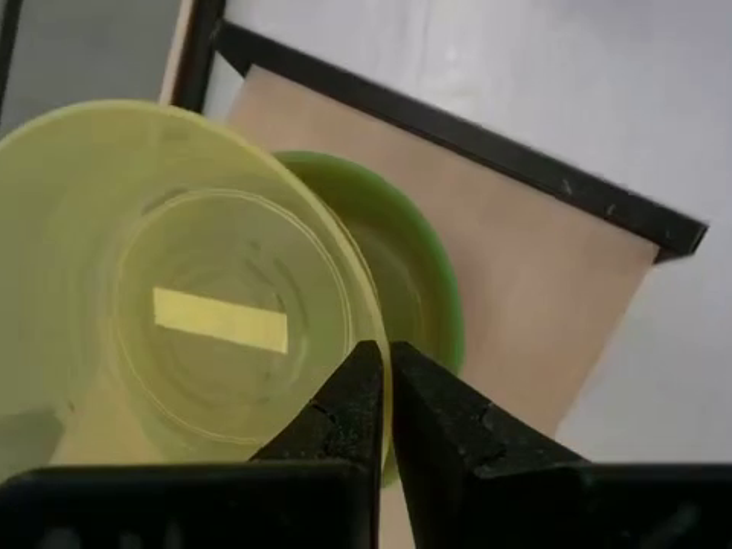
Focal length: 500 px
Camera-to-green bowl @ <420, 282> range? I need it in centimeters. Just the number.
19.0
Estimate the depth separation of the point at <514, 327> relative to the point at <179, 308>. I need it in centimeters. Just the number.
5.8
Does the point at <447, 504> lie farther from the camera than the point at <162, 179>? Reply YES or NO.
NO.
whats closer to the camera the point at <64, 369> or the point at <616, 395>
point at <64, 369>
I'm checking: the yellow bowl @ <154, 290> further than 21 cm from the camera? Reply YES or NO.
NO.
